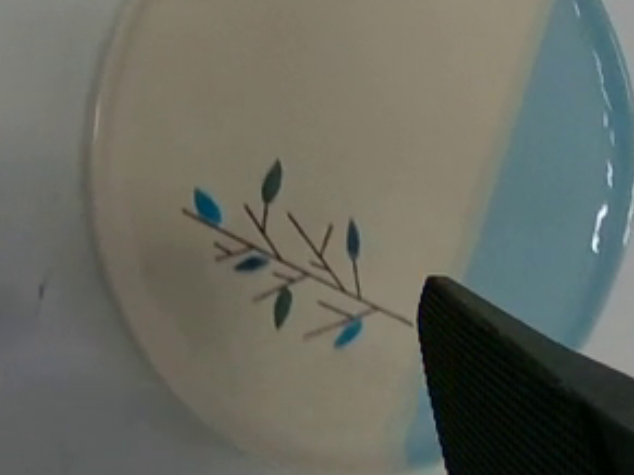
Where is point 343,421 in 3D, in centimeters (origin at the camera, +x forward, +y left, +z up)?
(29.3, -0.8, -6.1)

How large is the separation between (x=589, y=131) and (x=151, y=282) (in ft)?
0.576

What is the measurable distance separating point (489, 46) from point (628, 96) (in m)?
0.065

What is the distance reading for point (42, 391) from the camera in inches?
9.53

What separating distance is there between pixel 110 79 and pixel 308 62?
6.6 cm

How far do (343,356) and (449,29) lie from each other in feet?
0.384

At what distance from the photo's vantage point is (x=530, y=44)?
313mm

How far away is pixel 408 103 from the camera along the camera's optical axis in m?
0.292

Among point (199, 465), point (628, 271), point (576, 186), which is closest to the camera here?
point (199, 465)

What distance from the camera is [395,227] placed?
294 mm

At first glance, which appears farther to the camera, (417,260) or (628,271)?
(628,271)

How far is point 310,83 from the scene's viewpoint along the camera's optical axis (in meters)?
0.273

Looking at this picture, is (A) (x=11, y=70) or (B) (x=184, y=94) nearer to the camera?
(A) (x=11, y=70)

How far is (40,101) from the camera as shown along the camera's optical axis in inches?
9.17

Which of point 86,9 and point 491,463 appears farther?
point 86,9

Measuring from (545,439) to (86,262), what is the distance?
0.173m

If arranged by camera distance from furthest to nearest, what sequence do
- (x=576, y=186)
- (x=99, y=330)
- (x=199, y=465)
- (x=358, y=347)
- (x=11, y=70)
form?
1. (x=576, y=186)
2. (x=358, y=347)
3. (x=199, y=465)
4. (x=99, y=330)
5. (x=11, y=70)

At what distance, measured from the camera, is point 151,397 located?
25.9 centimetres

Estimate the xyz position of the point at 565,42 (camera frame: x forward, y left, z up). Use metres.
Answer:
(0.319, -0.089, 0.071)

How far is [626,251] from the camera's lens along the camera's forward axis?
35.1 centimetres

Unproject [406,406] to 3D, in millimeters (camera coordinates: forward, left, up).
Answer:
(304, -30, -58)

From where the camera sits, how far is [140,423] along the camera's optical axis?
0.847 ft

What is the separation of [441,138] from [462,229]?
0.109 feet
